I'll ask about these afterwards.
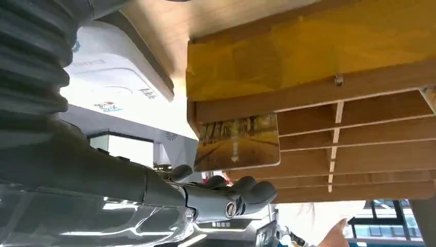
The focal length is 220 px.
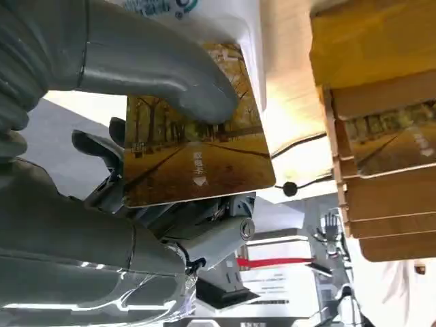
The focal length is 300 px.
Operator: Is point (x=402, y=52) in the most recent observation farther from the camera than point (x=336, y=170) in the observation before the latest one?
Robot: no
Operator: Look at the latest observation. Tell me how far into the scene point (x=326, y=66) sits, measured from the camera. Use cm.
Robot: 16.0 centimeters
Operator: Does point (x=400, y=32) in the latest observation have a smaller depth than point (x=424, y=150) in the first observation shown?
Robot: yes
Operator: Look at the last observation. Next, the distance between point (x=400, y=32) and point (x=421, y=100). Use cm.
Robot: 4.0 centimeters
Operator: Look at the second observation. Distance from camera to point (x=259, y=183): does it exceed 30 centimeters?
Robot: no
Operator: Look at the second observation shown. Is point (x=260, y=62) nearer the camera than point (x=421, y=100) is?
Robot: no
